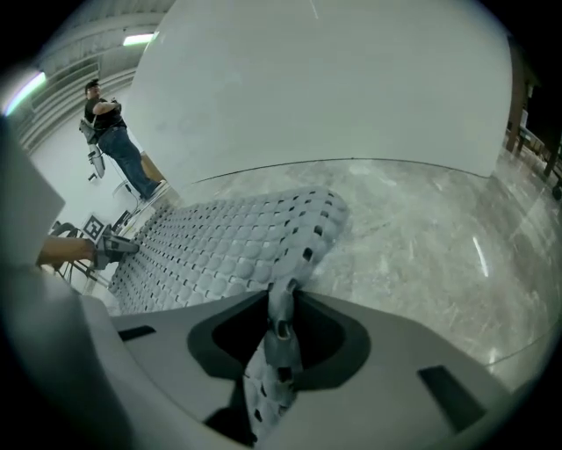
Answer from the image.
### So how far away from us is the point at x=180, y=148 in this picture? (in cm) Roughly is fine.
The point at x=180, y=148 sits about 39 centimetres away.

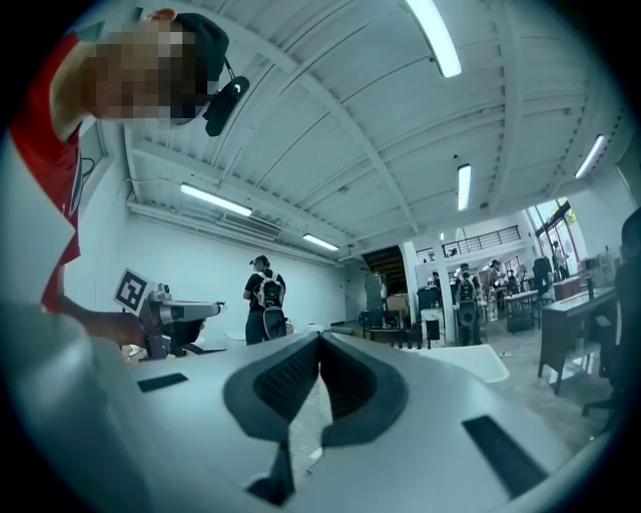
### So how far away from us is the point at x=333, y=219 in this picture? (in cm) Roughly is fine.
The point at x=333, y=219 sits about 331 centimetres away.

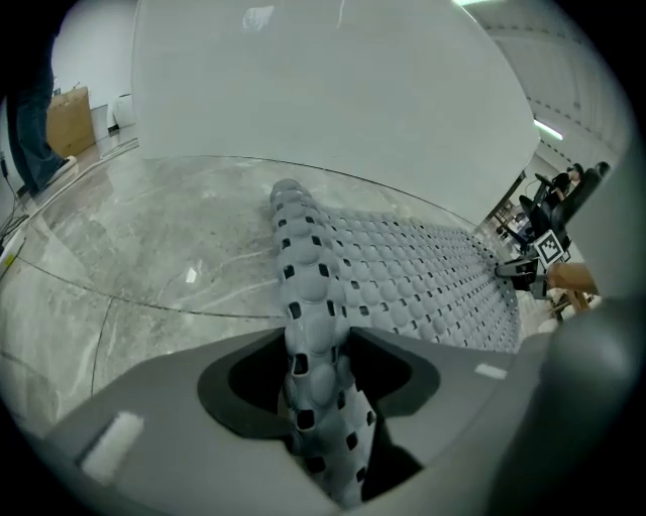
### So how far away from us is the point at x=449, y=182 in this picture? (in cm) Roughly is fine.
The point at x=449, y=182 sits about 41 centimetres away.

